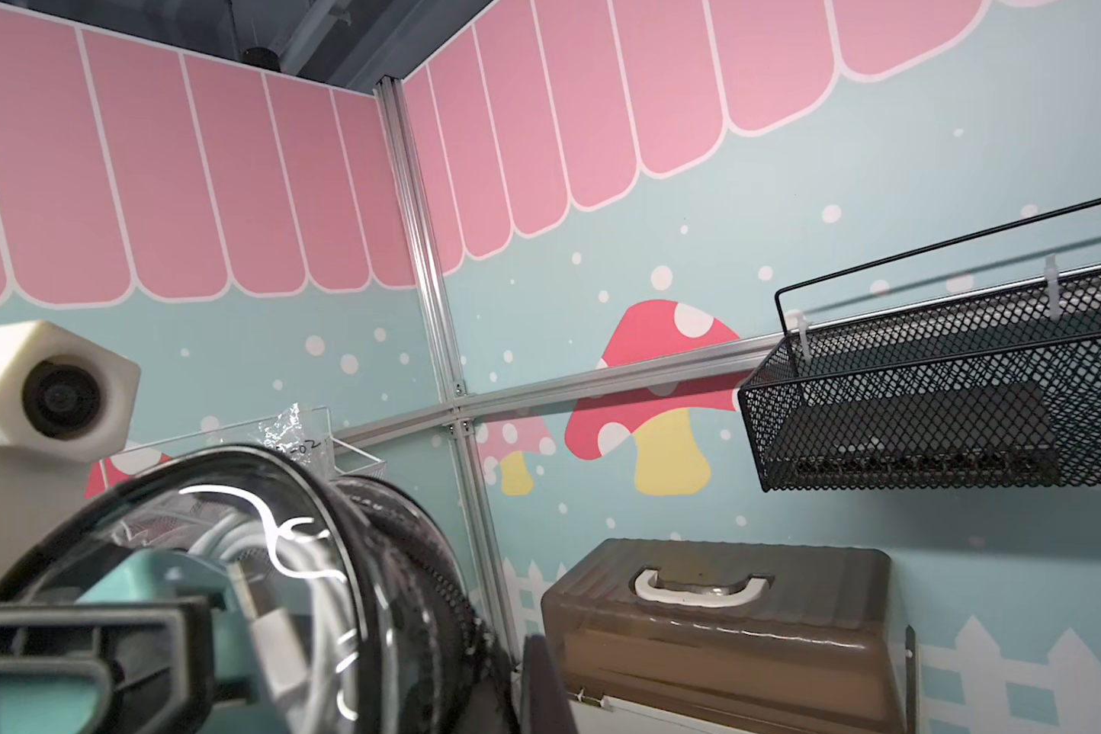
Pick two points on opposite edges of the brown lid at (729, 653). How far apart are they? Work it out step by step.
Real size: about 17.0 cm
Opposite edges: (726, 725), (734, 544)
Size in pixels = sqrt((734 - 726)^2 + (725 - 544)^2) = 181 px
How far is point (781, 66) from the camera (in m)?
0.507
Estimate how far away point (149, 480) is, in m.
0.102
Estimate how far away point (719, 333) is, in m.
0.587
